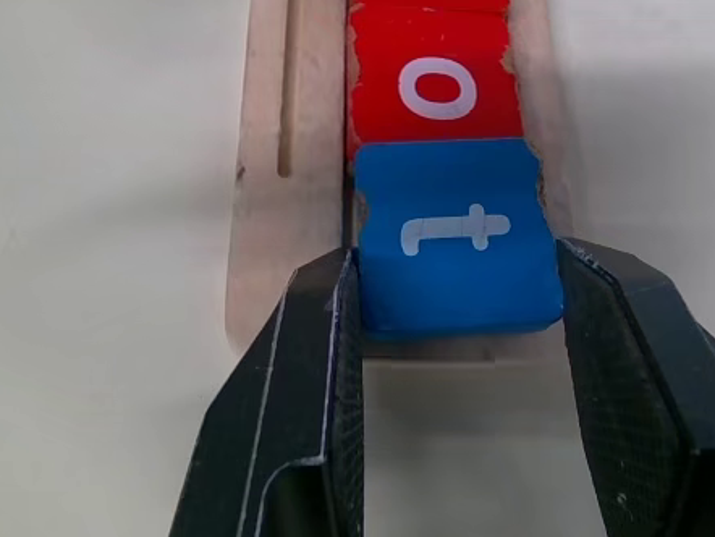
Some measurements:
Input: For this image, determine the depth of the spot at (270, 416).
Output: 6.5 cm
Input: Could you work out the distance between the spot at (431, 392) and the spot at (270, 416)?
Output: 4.4 cm
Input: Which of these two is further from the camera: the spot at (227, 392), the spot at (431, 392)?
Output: The spot at (431, 392)
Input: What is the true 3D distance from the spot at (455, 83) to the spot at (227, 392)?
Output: 7.0 cm
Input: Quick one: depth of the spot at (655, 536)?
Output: 6.4 cm
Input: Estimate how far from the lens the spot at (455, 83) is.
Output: 11.1 cm
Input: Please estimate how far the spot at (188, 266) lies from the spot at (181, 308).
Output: 0.7 cm
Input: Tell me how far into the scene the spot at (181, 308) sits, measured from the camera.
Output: 10.7 cm
